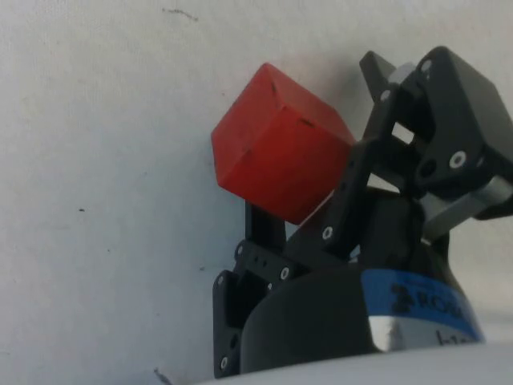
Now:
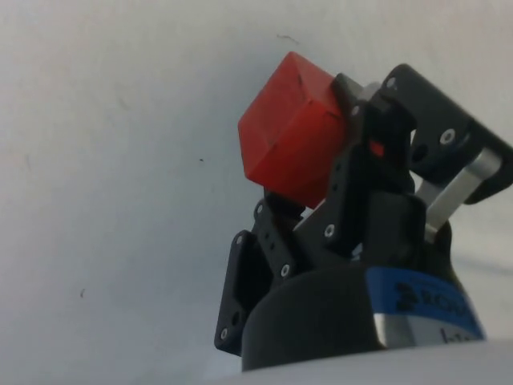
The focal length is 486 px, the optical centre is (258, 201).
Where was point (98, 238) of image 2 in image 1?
out of view
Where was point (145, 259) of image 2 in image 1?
[30, 357]
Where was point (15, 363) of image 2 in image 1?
out of view
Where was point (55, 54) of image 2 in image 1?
out of view
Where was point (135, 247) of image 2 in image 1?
[12, 342]
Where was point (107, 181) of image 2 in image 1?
out of view
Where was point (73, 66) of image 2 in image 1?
out of view
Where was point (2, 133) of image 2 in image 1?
out of view
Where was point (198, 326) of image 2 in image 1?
out of view
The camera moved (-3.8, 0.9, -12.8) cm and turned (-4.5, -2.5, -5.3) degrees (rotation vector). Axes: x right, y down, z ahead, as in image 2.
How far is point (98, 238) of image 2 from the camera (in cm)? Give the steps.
Same point in image 1: out of view, so can't triangulate
Depth by eye ≈ 45.8 cm
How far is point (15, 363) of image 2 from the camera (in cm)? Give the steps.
Same point in image 1: out of view, so can't triangulate
Depth by eye ≈ 58.8 cm
